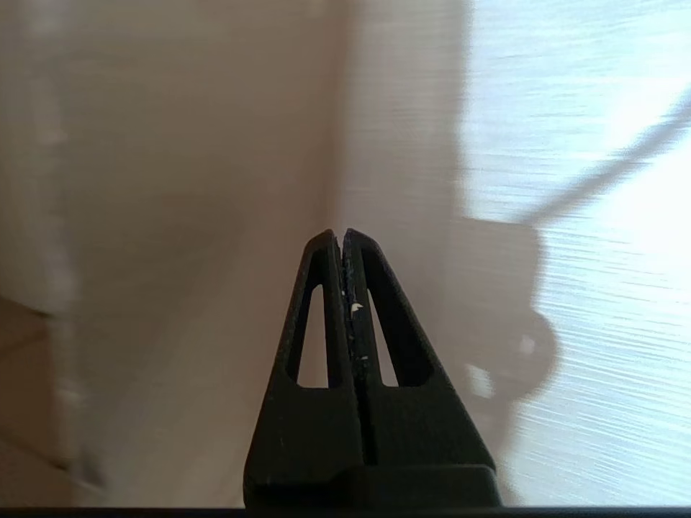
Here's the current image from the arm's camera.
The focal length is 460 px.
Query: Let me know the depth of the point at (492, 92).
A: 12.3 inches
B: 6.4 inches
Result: B
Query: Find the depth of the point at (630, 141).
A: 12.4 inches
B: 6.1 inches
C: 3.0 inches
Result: B
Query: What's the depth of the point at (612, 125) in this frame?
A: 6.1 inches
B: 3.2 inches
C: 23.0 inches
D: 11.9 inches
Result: A
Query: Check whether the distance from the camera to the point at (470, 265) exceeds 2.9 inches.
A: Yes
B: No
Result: A
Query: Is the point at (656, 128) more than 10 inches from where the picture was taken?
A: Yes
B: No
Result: B
